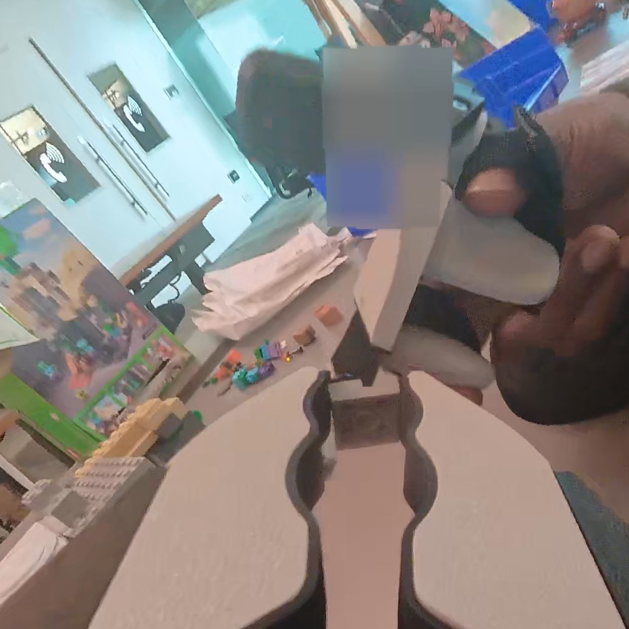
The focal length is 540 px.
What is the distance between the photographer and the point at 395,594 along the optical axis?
0.776ft

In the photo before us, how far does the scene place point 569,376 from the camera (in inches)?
10.37

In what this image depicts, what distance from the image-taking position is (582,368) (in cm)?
26.1

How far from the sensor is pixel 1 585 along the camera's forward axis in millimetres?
510

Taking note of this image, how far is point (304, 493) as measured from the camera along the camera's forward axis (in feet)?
0.306

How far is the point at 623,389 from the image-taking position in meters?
0.245

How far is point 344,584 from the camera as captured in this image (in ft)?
0.857

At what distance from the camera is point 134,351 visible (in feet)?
2.447
